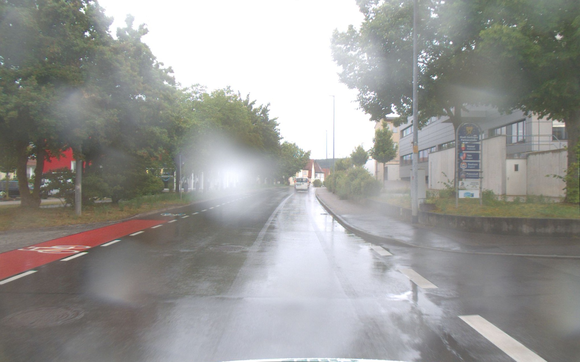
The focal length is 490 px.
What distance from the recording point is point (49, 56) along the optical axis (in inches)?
562

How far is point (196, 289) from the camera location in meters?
6.83

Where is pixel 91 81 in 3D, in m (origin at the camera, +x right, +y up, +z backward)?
(-6.48, 2.93, -15.57)

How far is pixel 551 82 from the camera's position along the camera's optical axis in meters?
12.2

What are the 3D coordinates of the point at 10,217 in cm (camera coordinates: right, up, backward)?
(-862, -114, -1479)

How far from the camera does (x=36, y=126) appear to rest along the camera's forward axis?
14.3 metres

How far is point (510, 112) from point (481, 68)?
141 inches

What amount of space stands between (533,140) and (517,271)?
26894mm

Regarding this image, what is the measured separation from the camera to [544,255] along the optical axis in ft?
30.1

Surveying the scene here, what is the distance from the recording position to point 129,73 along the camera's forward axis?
52.9 feet

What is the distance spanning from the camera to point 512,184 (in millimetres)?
29700

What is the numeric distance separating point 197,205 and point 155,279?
19.5 metres

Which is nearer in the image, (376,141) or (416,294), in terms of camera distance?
(416,294)

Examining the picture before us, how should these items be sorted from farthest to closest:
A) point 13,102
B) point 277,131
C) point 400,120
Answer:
1. point 277,131
2. point 400,120
3. point 13,102

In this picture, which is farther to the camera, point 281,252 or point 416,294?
point 416,294

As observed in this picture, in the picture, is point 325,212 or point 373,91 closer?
point 373,91

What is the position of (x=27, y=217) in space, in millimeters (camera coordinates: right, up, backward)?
(-7928, -1103, -14471)

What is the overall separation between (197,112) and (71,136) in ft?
53.3

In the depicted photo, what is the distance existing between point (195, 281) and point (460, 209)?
9.16 m

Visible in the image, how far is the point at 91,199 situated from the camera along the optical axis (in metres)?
19.0

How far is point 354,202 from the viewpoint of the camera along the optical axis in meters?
29.6

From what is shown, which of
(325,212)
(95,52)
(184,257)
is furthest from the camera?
(325,212)

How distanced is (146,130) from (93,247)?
31.4 ft
